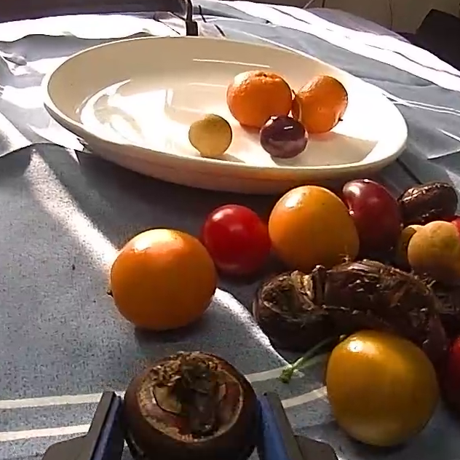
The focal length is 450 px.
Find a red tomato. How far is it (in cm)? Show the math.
Position in the image: (235, 236)
Edge pixels: (219, 208), (256, 272)
Apparent span = sqrt((256 - 219)^2 + (272 - 208)^2) = 74 px
True span ≈ 3.2 cm
Depth = focal length * true span / apparent span = 450 * 3.2 / 74 = 19.5 cm
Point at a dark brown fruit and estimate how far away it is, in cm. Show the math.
Position in the image: (191, 410)
Edge pixels: (127, 424), (256, 415)
Apparent span = sqrt((256 - 127)^2 + (424 - 415)^2) = 129 px
True span ≈ 3.2 cm
Depth = focal length * true span / apparent span = 450 * 3.2 / 129 = 11.2 cm
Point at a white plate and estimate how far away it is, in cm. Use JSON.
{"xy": [129, 97], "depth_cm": 31.5}
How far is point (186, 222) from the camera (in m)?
0.223
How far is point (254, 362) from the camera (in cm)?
16.7
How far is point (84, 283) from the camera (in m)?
0.189
